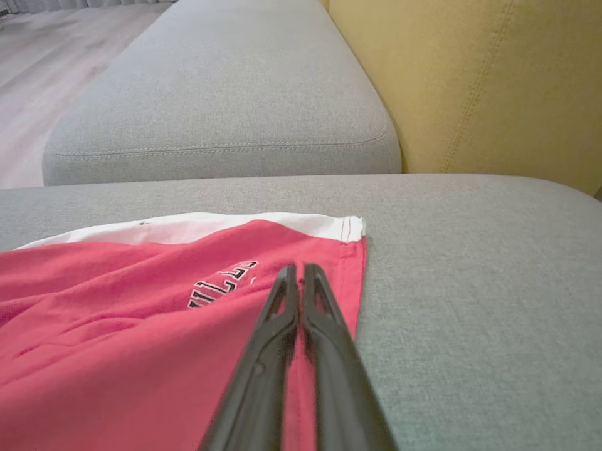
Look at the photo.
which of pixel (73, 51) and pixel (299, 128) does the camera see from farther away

pixel (73, 51)

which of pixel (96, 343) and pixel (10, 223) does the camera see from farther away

pixel (10, 223)

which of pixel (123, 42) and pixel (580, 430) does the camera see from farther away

pixel (123, 42)

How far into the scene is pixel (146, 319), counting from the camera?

6.3 inches

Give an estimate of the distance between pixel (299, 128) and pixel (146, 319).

14.4 inches

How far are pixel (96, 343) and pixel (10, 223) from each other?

8.1 inches

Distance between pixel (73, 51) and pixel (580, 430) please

100.3 inches

